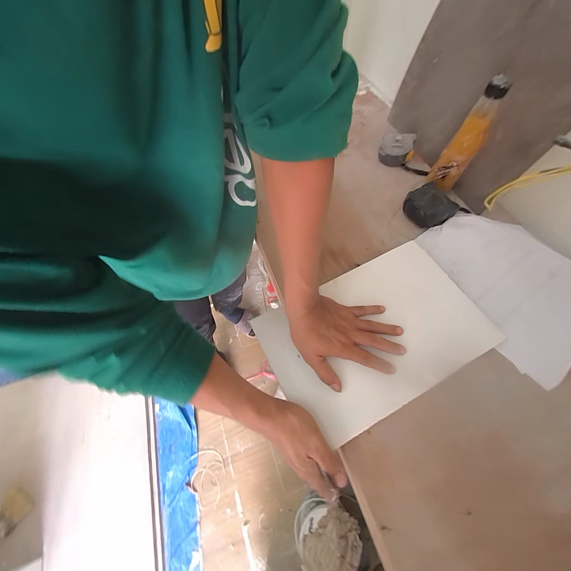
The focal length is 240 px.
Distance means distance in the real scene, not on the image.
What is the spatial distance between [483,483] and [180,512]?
1.047 metres

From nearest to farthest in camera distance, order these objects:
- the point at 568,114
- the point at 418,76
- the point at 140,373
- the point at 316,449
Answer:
1. the point at 140,373
2. the point at 316,449
3. the point at 568,114
4. the point at 418,76

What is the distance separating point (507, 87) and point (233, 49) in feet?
1.377

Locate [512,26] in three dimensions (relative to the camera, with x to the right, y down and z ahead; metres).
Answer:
(0.356, -0.408, 0.379)

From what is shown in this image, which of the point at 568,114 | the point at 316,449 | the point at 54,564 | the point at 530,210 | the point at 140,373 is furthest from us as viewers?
the point at 54,564

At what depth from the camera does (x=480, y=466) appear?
319 millimetres

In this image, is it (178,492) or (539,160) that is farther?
(178,492)

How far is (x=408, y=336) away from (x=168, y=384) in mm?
339

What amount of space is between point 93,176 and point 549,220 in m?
0.695

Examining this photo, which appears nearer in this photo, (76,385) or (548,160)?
(548,160)

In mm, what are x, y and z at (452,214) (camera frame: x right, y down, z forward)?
(323, -136, 466)

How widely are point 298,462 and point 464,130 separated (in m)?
0.580

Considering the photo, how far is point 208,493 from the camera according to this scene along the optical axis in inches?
36.09

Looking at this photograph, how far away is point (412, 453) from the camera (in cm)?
32.9

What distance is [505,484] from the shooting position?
30.9cm

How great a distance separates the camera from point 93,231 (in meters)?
0.221

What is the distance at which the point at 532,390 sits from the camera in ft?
1.161

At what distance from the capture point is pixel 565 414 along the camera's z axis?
1.116 ft

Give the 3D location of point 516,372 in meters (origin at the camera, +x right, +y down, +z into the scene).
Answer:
(0.350, 0.131, 0.366)

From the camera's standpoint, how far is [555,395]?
13.82 inches

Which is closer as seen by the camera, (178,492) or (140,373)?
(140,373)

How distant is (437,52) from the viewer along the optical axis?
480 mm

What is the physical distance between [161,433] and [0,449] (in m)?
0.614
